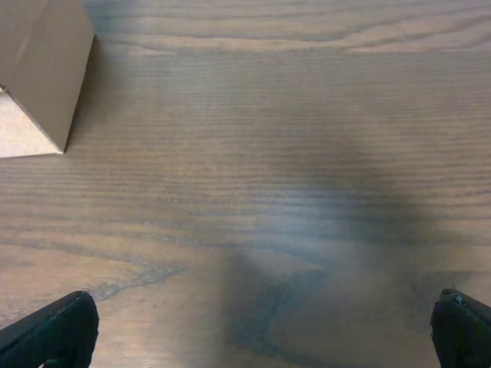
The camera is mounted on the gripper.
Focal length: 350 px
Getting the TCP in line with the box located at x=5, y=47 takes 13.8 cm to the left and 6.5 cm up.
